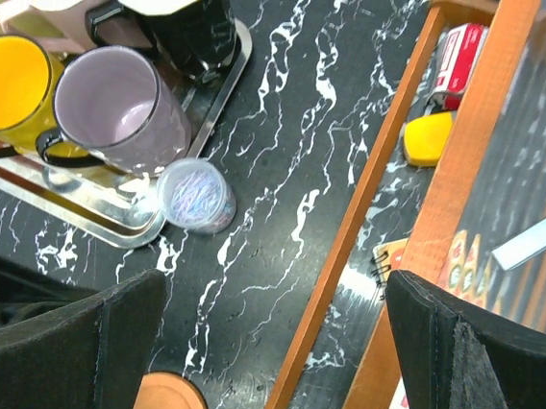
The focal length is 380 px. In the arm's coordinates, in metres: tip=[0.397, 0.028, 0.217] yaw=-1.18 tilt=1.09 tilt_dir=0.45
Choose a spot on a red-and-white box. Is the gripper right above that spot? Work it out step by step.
Red-and-white box: pixel (464, 40)
Spot straight below the gripper: (306, 297)
Offset right in the picture: about 0.145 m
Offset up in the picture: about 0.220 m
Picture right, in the arm's axes = (cos(yaw), sin(yaw)) = (cos(-1.18), sin(-1.18)) = (0.381, -0.925)
Picture up, in the arm's axes = (-sin(yaw), cos(yaw)) = (0.925, 0.381)
Move = offset right * picture right + offset up * picture up = 0.145 * (0.381, -0.925) + 0.220 * (0.925, 0.381) = (0.259, -0.050) m
Goal = tip + move = (0.397, 0.028) + (0.259, -0.050) = (0.656, -0.022) m
Length of the move = sqrt(0.259^2 + (-0.050)^2) = 0.264 m
Lined up (within 0.02 m)? 0.264 >= 0.02, so no
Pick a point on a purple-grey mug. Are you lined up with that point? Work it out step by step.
Purple-grey mug: pixel (116, 109)
Spot straight below the gripper: (306, 297)
Offset right in the picture: about -0.180 m
Offset up in the picture: about 0.178 m
Picture right, in the arm's axes = (cos(yaw), sin(yaw)) = (cos(-1.18), sin(-1.18)) = (0.381, -0.925)
Picture up, in the arm's axes = (-sin(yaw), cos(yaw)) = (0.925, 0.381)
Move = offset right * picture right + offset up * picture up = -0.180 * (0.381, -0.925) + 0.178 * (0.925, 0.381) = (0.096, 0.234) m
Goal = tip + move = (0.397, 0.028) + (0.096, 0.234) = (0.493, 0.262) m
Length of the move = sqrt(0.096^2 + 0.234^2) = 0.253 m
Lined up (within 0.02 m)? 0.253 >= 0.02, so no
